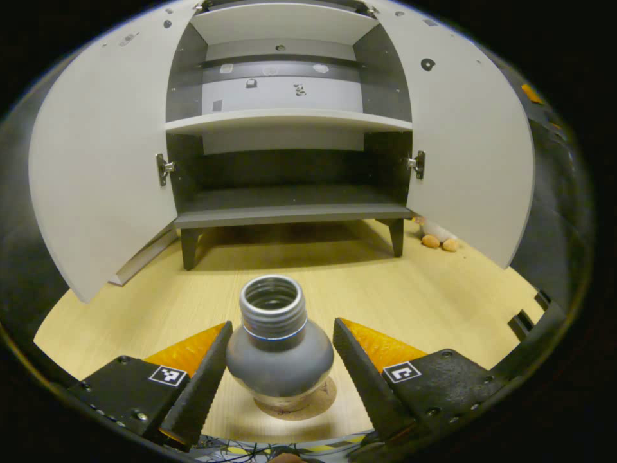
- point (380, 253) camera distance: 43cm
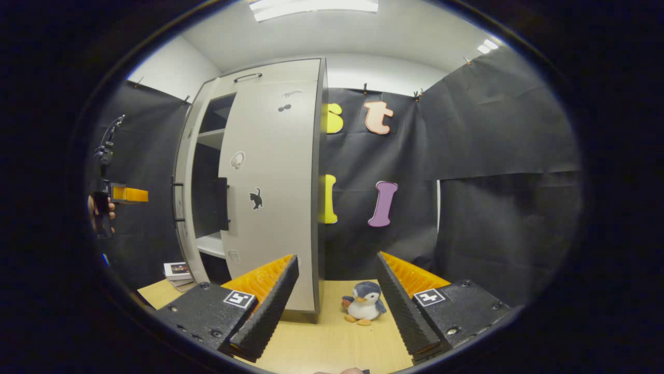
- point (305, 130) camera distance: 37cm
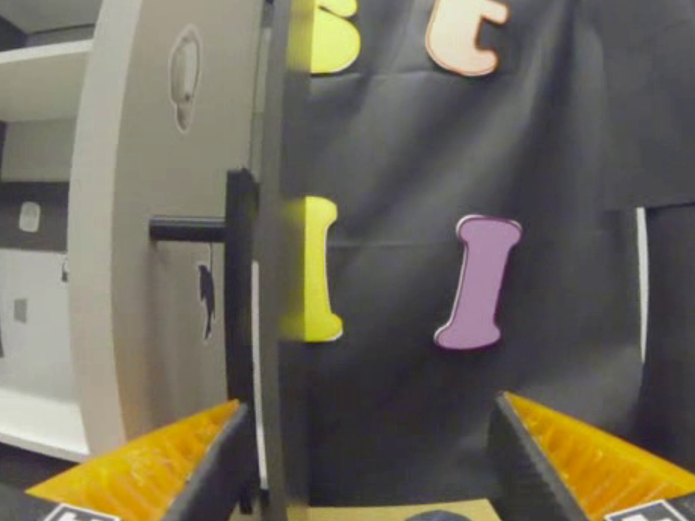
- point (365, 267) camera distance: 84cm
